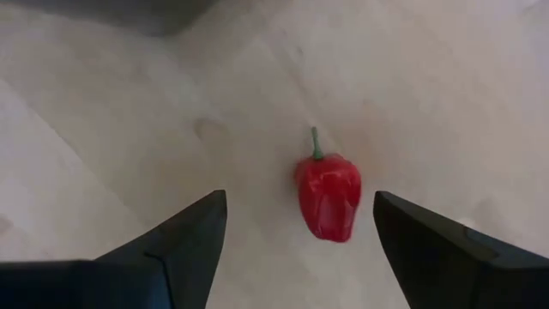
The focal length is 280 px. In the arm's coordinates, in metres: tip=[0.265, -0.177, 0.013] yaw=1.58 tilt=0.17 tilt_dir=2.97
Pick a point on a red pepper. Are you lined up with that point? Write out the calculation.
Red pepper: at (327, 176)
Spot straight below the gripper: (300, 196)
Gap right in the image ≈ 0.011 m
Gap up in the image ≈ 0.010 m
Image right, in the arm's axes = (cos(yaw), sin(yaw)) = (cos(1.58), sin(1.58)) = (-0.009, 1.000)
Image up, in the arm's axes = (-sin(yaw), cos(yaw)) = (-1.000, -0.009)
Move = gap right · image right + gap up · image up = 0.011 · (-0.009, 1.000) + 0.010 · (-1.000, -0.009) = (-0.010, 0.011) m
Target = tip + move = (0.265, -0.177) + (-0.010, 0.011) = (0.255, -0.166) m
Distance to move = √((-0.010)² + 0.011²) = 0.015 m
Lined up (within 0.02 m)? 0.015 < 0.02, so yes
